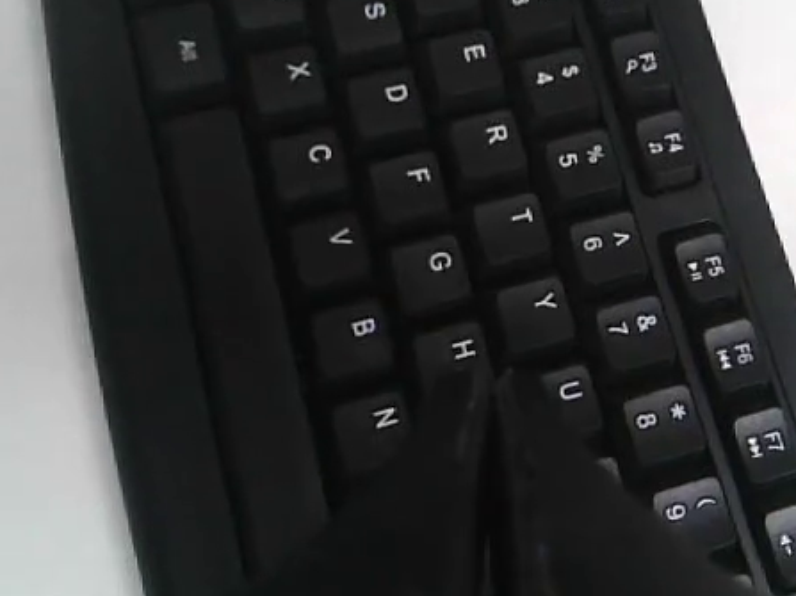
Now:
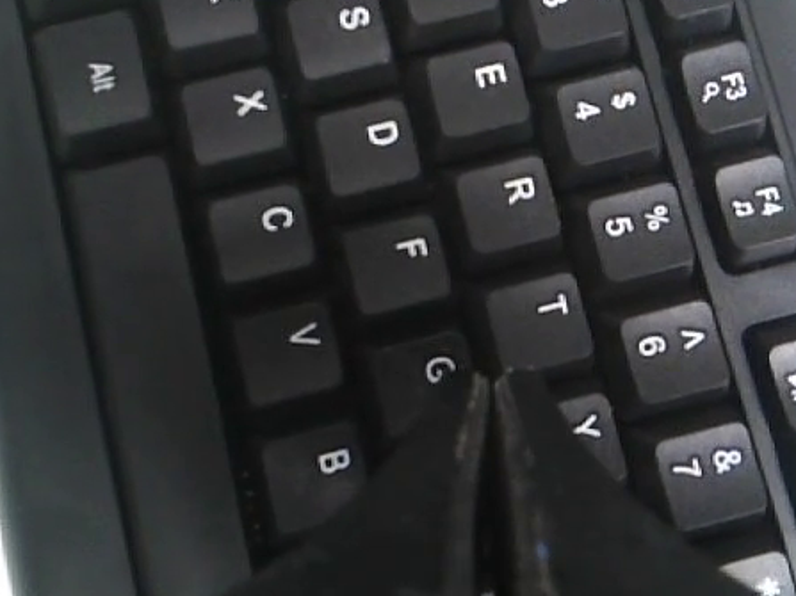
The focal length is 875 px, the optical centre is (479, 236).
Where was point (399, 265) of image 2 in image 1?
[410, 188]
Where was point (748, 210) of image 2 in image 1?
[659, 149]
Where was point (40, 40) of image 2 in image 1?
[138, 22]
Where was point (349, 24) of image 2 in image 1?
[371, 14]
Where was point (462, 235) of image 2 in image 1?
[455, 165]
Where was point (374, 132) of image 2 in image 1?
[390, 92]
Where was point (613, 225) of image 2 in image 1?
[564, 159]
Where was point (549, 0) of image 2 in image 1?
[516, 0]
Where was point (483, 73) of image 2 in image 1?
[469, 51]
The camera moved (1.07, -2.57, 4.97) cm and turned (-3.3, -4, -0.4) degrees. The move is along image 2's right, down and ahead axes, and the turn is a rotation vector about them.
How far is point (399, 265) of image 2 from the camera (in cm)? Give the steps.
In image 1: (410, 188)
Lens distortion: small
Without the rotation = (410, 188) rotated by (3.3, 4, 0.4) degrees = (472, 137)
Shift in y = 137 - 265 = -128 px
Pixels from centre = 137 - 236 = -99 px
Depth = (focal length · move down - pixels from centre · move ahead) / shift = (875 · (-2.57) - (-99) · 4.97) / (-128) = (-2248.75 - (-492.03)) / (-128) = -1756.72 / (-128) = 13.7 cm
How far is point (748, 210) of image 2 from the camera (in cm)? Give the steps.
In image 1: (659, 149)
Lens distortion: small
Without the rotation = (659, 149) rotated by (3.3, 4, 0.4) degrees = (726, 97)
Shift in y = 97 - 210 = -113 px
Pixels from centre = 97 - 236 = -139 px
Depth = (focal length · move down - pixels from centre · move ahead) / shift = (875 · (-2.57) - (-139) · 4.97) / (-113) = (-2248.75 - (-690.83)) / (-113) = -1557.92 / (-113) = 13.8 cm
